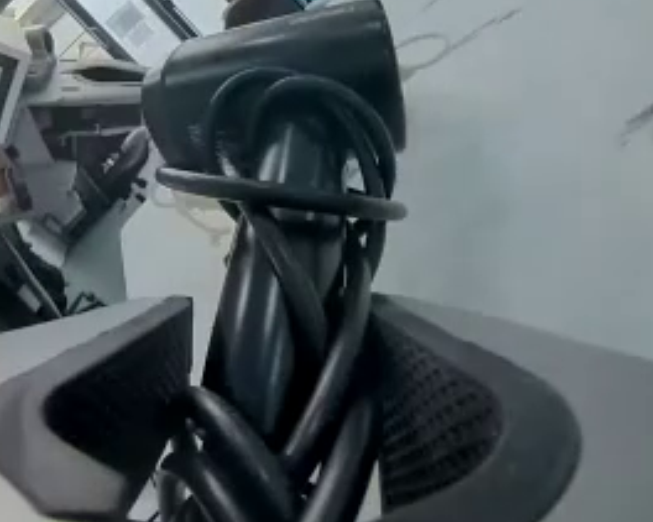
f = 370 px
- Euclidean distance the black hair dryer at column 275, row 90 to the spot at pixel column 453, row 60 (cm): 25.9
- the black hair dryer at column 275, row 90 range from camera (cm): 10.7
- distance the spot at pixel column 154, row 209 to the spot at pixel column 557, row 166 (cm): 54.0
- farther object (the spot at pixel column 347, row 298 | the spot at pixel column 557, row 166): spot at pixel column 557, row 166
